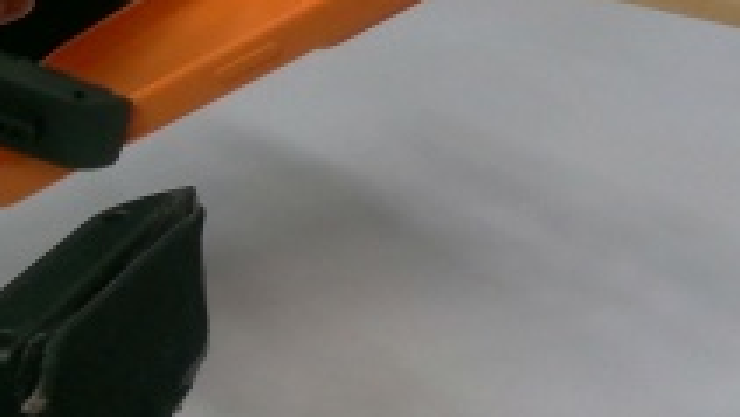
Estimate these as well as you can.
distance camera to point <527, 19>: 47 cm.
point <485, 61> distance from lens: 44 cm.
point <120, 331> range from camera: 8 cm.
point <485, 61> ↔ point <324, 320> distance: 21 cm.
